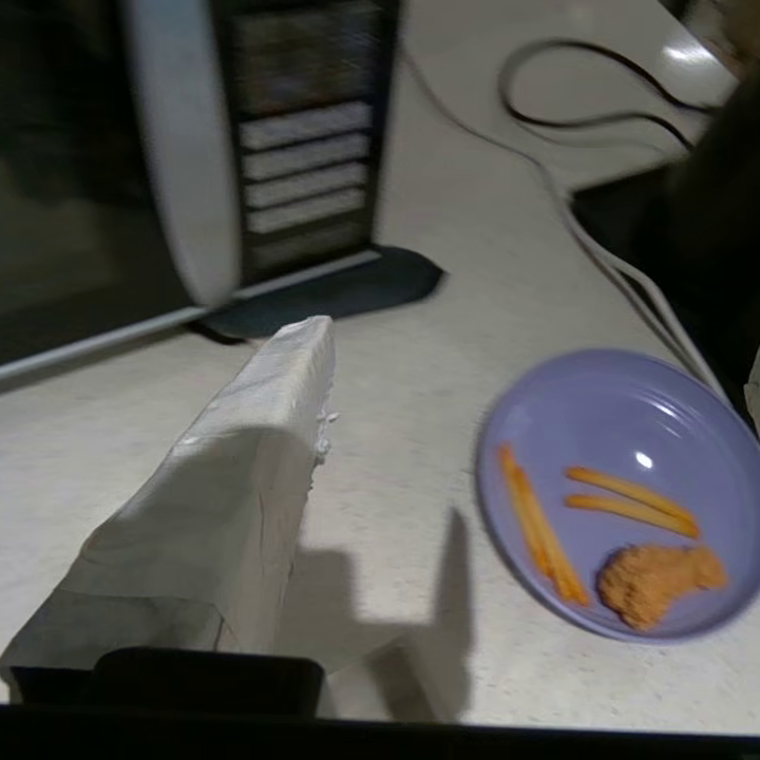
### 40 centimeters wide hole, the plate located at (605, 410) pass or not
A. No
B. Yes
B. Yes

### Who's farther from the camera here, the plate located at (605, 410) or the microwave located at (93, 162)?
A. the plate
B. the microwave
A. the plate

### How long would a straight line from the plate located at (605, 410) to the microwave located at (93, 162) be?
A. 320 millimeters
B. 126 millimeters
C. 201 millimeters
A. 320 millimeters

